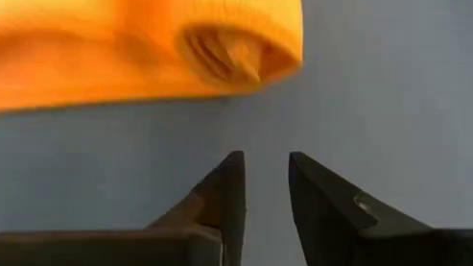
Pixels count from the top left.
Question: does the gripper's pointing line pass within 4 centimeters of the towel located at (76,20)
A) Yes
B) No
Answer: B

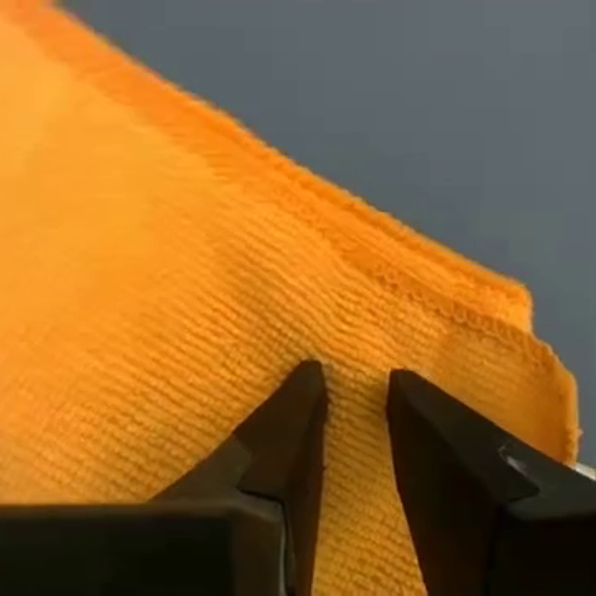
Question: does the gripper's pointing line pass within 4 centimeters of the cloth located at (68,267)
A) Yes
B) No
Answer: B

